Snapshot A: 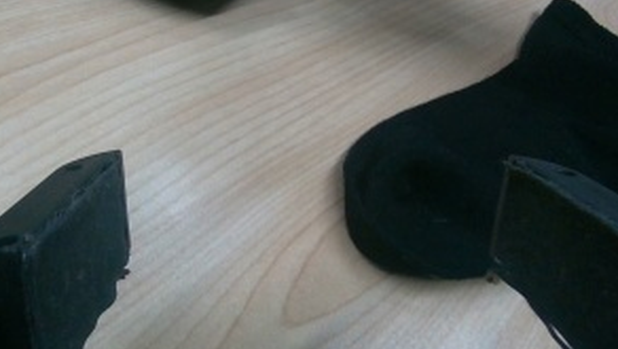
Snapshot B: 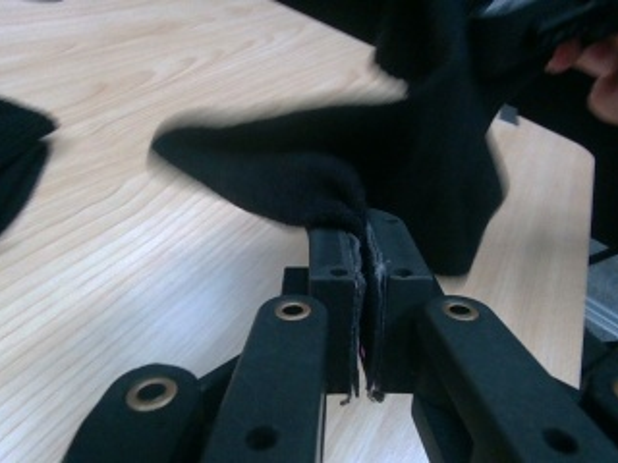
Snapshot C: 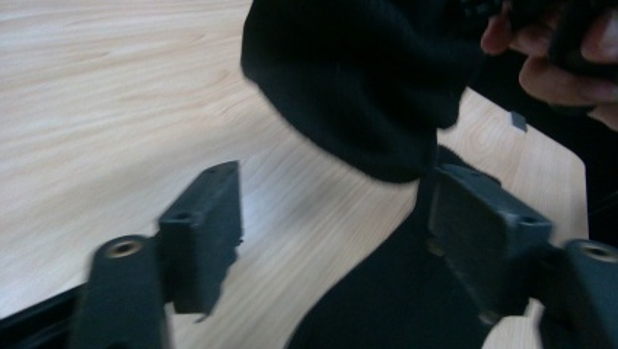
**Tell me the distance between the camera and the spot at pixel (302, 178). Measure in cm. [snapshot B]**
11.2 cm

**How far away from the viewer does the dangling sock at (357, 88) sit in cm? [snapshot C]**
8.9 cm

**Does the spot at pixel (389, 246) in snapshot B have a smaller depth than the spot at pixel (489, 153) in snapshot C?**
Yes

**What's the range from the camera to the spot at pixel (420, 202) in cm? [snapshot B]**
14.2 cm

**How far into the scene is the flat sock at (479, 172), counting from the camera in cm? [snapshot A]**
18.6 cm

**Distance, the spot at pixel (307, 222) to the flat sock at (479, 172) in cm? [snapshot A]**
7.7 cm

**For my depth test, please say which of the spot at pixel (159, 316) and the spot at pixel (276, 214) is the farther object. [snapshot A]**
The spot at pixel (276, 214)

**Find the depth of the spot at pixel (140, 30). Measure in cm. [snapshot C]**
29.8 cm

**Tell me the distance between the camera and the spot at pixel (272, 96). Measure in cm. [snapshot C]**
8.8 cm

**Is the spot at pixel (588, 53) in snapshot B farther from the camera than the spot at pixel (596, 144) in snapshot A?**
No

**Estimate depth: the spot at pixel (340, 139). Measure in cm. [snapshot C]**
9.1 cm

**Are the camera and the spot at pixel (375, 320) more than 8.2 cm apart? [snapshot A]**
Yes

